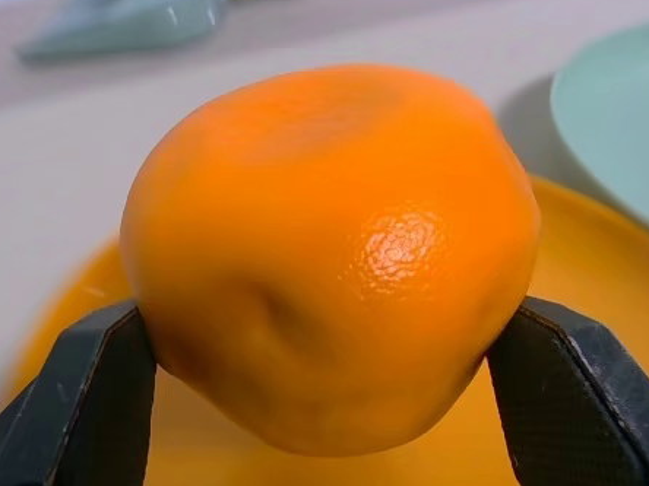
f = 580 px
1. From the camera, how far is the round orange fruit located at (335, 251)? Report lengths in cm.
7.4 centimetres
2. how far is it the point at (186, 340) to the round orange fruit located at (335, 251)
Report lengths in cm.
2.7 centimetres
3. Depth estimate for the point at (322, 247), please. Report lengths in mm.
74 millimetres
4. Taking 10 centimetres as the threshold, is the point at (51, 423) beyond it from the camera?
no
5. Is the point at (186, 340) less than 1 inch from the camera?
no
